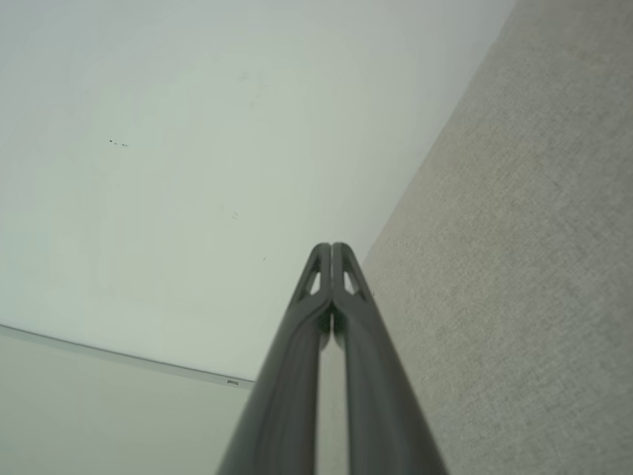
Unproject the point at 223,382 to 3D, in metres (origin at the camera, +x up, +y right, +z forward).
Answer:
(-0.525, -0.339, 1.186)

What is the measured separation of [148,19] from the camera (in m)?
0.52

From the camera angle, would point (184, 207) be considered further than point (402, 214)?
Yes

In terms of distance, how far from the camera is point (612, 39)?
0.17 metres

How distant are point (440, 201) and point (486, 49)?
13.75 inches

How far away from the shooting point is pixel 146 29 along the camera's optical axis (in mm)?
526

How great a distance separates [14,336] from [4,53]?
885 mm

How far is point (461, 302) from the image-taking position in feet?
0.78

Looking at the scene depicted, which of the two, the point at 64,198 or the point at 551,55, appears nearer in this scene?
the point at 551,55

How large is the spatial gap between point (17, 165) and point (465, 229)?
35.94 inches

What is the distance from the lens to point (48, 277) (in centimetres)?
91.5

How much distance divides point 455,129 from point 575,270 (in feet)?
0.73

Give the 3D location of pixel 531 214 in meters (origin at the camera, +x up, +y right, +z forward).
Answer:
(0.015, 0.135, 0.196)

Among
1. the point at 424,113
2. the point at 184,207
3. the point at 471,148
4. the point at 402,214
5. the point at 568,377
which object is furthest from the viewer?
the point at 184,207

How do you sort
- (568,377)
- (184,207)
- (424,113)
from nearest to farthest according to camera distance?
(568,377) < (424,113) < (184,207)

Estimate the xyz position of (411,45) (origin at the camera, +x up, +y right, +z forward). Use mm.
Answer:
(308, 151, 502)

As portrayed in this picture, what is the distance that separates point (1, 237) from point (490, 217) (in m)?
1.13

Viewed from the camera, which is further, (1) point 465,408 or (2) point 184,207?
(2) point 184,207

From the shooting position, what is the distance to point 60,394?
37.34 inches

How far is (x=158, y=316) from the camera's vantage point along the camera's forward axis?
0.98m

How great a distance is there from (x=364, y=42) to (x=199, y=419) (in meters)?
1.17

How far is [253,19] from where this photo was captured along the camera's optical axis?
1.647 ft

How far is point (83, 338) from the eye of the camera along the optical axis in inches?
42.10
